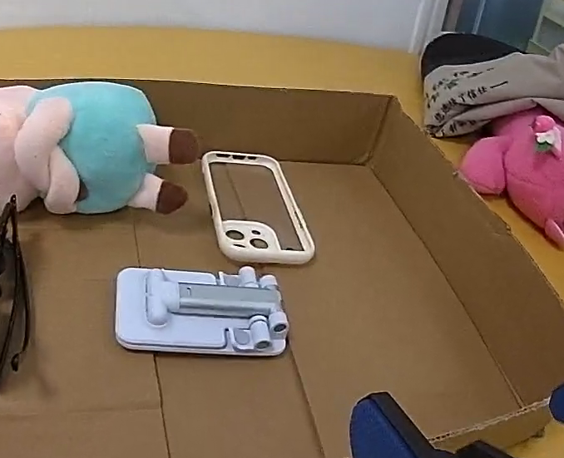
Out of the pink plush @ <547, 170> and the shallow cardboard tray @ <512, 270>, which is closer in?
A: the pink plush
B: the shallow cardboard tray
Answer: B: the shallow cardboard tray
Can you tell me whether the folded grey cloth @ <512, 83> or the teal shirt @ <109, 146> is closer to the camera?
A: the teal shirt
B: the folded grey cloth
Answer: A: the teal shirt
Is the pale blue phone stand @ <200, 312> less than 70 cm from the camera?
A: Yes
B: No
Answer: A: Yes
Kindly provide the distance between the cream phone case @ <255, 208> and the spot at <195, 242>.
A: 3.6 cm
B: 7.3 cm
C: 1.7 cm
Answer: B: 7.3 cm
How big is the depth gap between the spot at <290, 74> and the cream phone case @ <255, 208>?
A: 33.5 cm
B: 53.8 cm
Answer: A: 33.5 cm
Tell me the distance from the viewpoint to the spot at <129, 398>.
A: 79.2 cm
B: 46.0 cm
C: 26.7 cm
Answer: C: 26.7 cm
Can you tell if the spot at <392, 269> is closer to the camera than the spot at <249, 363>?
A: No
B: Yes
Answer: A: No
